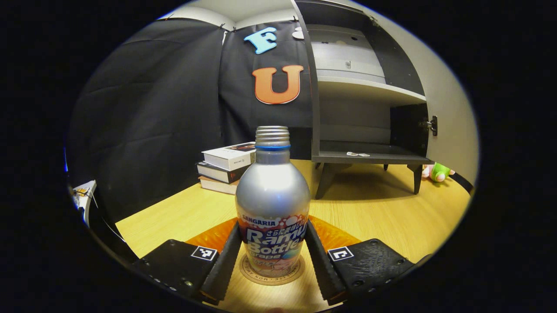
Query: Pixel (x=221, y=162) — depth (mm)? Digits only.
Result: 351
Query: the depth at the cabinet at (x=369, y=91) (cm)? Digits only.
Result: 25.2
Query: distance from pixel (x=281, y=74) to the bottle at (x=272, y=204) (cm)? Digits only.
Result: 80.9
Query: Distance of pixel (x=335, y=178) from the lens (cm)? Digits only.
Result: 43.2
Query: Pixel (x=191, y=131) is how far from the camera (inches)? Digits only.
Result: 25.3
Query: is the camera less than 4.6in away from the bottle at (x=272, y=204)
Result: Yes.
